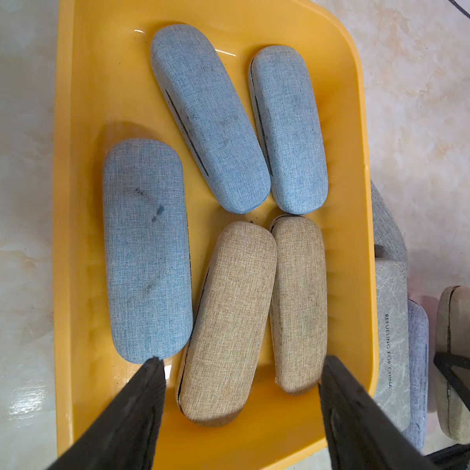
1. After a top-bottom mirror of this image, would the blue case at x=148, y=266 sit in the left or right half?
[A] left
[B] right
A
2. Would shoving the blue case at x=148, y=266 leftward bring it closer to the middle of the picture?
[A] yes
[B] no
B
